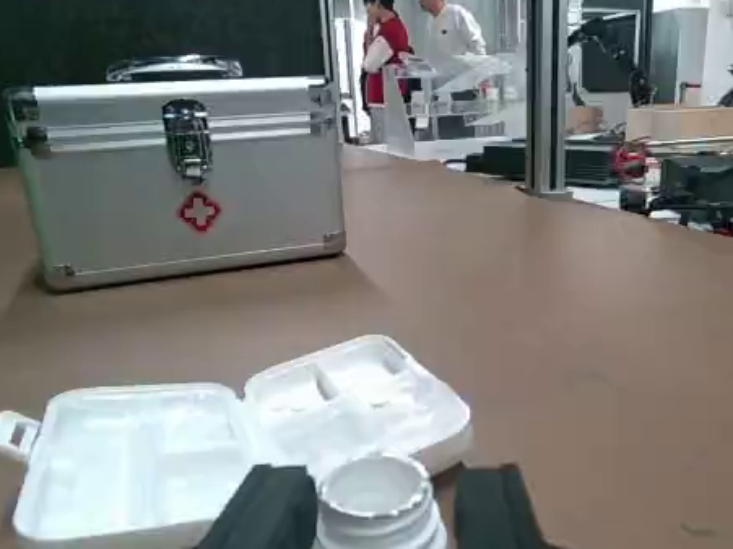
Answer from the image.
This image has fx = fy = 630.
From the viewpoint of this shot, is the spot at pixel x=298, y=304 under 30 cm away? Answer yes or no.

no

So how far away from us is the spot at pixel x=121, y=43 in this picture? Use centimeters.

Somewhere near 173.2 cm.

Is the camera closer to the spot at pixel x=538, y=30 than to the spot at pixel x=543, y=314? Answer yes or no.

no

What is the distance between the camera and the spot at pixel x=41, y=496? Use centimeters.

Somewhere near 20.9 cm.

